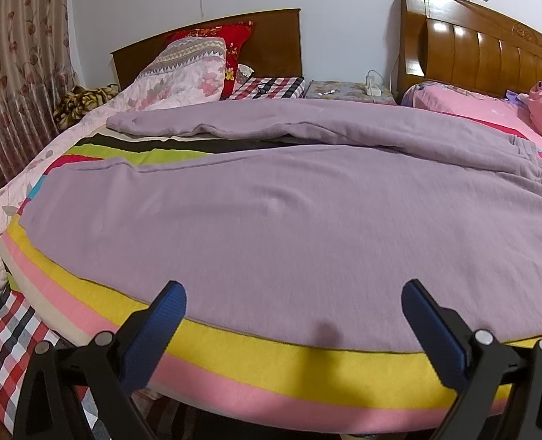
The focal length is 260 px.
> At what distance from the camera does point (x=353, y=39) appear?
1.27 metres
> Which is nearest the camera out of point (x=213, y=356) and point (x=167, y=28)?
point (x=213, y=356)
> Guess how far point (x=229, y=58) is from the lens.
1.21 metres
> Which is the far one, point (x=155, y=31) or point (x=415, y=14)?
point (x=155, y=31)
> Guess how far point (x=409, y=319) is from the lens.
0.10 metres
